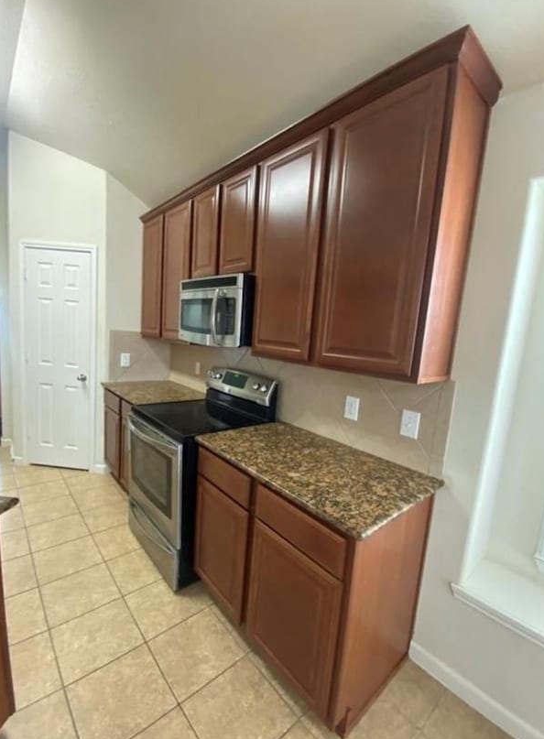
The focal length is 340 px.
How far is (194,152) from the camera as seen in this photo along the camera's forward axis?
229 centimetres

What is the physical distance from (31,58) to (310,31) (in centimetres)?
177

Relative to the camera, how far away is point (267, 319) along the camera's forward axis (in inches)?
72.4

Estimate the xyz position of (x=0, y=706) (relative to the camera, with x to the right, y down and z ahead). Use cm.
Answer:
(-90, 112, 111)

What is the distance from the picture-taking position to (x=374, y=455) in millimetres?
1674

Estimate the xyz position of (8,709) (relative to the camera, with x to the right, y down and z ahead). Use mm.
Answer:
(-908, 1175, 1156)

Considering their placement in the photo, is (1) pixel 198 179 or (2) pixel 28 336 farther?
(2) pixel 28 336

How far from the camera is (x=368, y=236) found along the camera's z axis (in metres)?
1.35

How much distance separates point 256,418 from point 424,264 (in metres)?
1.39

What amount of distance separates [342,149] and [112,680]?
7.96 ft

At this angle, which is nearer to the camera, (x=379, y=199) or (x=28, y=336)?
(x=379, y=199)

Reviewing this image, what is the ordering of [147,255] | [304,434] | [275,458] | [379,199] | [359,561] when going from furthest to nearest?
[147,255] → [304,434] → [275,458] → [379,199] → [359,561]

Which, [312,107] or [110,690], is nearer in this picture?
[110,690]

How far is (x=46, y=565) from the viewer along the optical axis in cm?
205

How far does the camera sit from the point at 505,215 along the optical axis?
4.23ft

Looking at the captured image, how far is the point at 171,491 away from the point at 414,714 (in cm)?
144

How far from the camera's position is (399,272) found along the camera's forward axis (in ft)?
4.12

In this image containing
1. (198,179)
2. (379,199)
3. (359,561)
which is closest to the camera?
(359,561)

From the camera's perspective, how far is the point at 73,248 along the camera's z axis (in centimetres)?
314

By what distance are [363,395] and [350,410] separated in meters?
0.11

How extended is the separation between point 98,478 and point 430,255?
11.0 feet

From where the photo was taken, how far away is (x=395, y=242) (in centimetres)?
127

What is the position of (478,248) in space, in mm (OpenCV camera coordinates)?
(819, -477, 1349)
